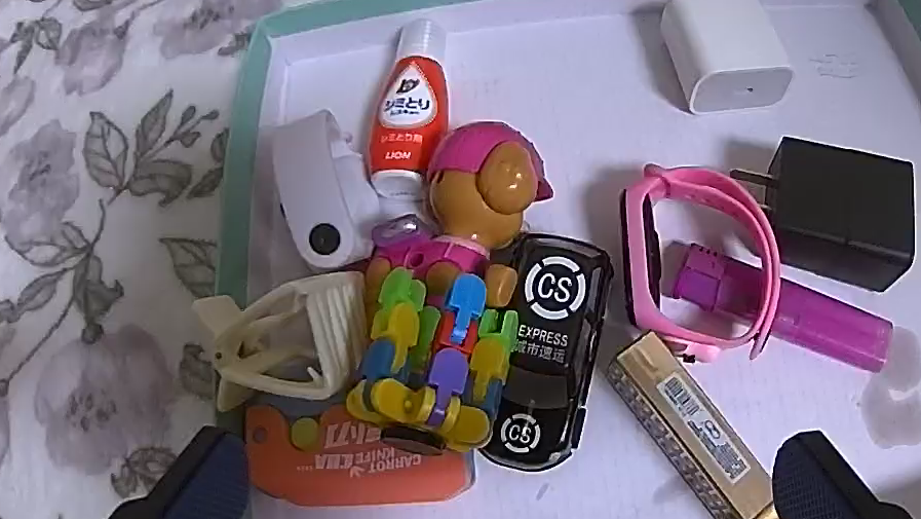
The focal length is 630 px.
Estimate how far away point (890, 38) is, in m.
0.243
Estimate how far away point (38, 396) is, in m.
0.207
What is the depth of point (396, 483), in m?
0.169
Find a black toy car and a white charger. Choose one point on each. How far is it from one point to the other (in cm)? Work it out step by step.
Black toy car: at (565, 276), depth ≈ 18.0 cm
White charger: at (725, 49), depth ≈ 21.3 cm
Difference in the image plane ≈ 10.2 cm
Depth difference = 21.3 − 18.0 = 3.3 cm
Total distance = √(difference in the image plane² + depth difference²) = √(10.2² + 3.3²) = 10.7 cm
